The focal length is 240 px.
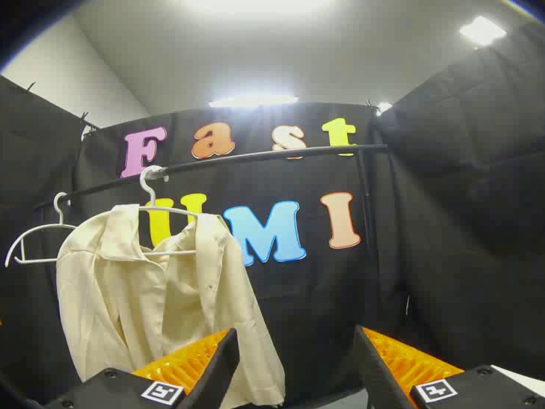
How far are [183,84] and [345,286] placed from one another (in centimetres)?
286.4

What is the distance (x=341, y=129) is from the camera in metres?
1.262

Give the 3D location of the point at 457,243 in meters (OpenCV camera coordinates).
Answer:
(0.730, 0.154, 0.718)

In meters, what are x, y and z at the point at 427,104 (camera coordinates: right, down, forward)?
(0.711, -0.576, 0.864)

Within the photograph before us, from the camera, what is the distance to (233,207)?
107.5 cm

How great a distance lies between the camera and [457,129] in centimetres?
70.4

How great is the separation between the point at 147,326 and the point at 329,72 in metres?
2.909

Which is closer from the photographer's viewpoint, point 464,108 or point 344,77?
point 464,108

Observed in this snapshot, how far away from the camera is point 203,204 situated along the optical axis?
3.507ft

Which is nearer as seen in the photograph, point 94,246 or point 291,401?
point 94,246

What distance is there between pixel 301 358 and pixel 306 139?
1279mm

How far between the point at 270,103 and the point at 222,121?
302mm

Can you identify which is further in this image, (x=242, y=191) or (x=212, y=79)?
(x=212, y=79)

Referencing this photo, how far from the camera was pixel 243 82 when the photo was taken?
2469mm

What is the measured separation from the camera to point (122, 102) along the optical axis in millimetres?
2211

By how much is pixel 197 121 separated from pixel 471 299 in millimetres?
1598

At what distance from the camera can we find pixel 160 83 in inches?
88.76

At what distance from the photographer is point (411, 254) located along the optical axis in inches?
38.29

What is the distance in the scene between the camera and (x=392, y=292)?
1.025 meters

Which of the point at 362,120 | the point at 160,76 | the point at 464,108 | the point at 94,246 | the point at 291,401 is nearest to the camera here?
the point at 94,246

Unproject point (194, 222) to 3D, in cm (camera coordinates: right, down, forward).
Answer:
(-15.9, 3.8, 46.5)

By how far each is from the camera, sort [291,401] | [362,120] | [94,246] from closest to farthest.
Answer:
[94,246] → [291,401] → [362,120]

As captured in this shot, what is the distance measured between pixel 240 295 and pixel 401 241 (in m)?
0.928
